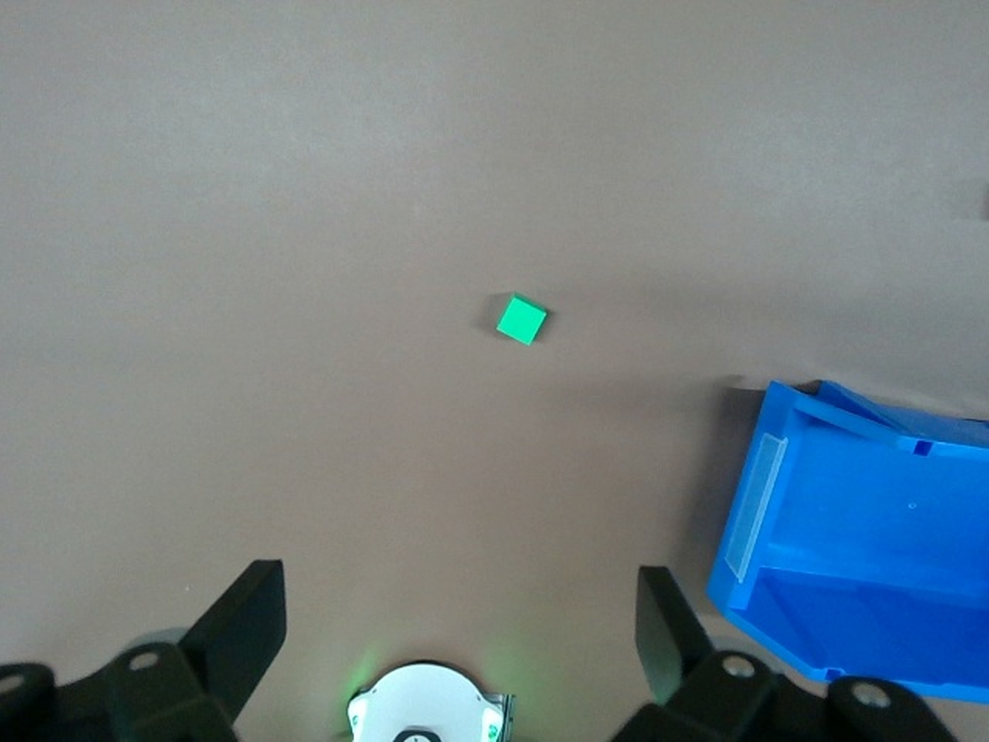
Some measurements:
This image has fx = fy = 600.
to get to the green block, which way does the gripper go and how far on each axis
Report lengths in inches. Roughly is fine. Answer in a sentence.
Answer: In the end effector's own frame, reaching the green block takes a move of 1 inch to the right, 3 inches up and 17 inches forward.
